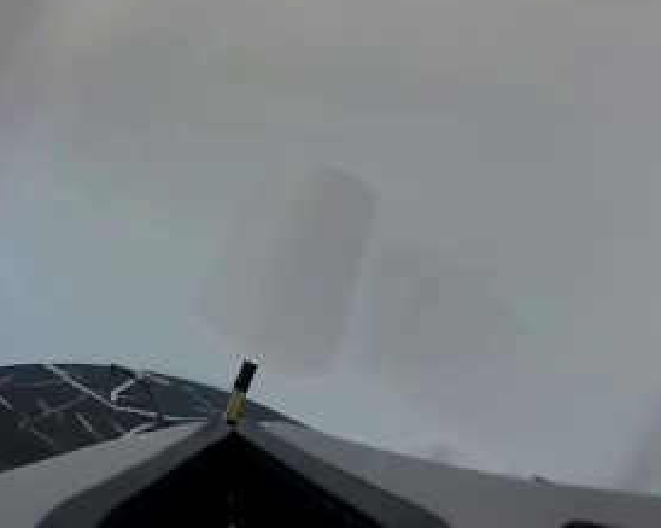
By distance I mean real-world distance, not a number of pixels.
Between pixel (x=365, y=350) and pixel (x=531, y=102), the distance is 520 mm.
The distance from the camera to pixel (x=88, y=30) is 582 mm.
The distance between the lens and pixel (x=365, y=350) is 639 mm.
